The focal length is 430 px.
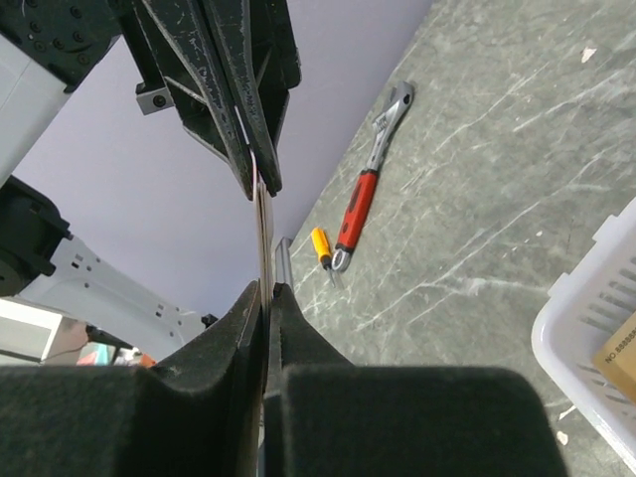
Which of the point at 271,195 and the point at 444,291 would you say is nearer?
the point at 271,195

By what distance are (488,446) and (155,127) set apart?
710 mm

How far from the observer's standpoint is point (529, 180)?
329mm

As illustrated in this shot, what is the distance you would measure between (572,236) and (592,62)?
0.13 m

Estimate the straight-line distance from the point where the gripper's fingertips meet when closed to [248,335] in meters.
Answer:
0.06

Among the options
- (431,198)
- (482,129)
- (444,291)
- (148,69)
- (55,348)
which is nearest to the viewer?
(148,69)

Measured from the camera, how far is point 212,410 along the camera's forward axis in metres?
0.04

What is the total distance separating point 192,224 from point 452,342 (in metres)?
0.55

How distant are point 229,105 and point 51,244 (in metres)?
0.35

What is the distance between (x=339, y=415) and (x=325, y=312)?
0.53 m

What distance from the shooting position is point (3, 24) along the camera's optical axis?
9.23 inches

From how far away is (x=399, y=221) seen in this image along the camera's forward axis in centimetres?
47.1

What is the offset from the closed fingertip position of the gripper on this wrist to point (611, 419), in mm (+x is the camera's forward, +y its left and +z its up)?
(39, -139, -57)

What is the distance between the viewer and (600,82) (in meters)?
0.30

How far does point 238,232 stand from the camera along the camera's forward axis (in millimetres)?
789

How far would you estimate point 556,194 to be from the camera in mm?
304

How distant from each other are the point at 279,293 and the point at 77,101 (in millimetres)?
650

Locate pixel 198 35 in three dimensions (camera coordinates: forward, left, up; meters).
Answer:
(0.142, 0.041, 0.069)

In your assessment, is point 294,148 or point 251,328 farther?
point 294,148

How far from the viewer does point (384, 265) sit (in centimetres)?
46.9

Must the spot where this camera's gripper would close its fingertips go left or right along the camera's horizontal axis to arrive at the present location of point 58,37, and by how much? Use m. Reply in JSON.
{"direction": "left", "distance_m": 0.134}

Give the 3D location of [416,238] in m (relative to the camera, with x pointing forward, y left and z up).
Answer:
(0.433, -0.096, 0.001)

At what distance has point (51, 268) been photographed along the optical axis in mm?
386

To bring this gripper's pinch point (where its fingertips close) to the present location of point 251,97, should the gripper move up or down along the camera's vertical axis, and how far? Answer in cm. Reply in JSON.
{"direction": "up", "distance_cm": 6.4}

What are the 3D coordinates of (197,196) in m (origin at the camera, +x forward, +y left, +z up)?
(0.738, 0.211, 0.074)

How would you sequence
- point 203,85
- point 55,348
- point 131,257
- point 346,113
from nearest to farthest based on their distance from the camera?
1. point 203,85
2. point 346,113
3. point 131,257
4. point 55,348
